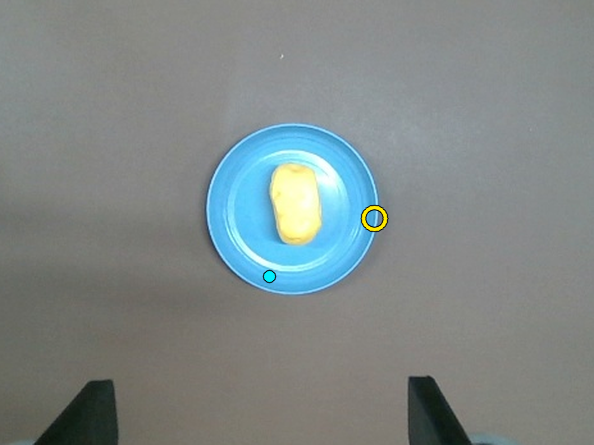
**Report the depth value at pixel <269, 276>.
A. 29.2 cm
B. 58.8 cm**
B.

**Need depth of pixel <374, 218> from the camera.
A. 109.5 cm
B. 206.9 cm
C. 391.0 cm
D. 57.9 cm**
D.

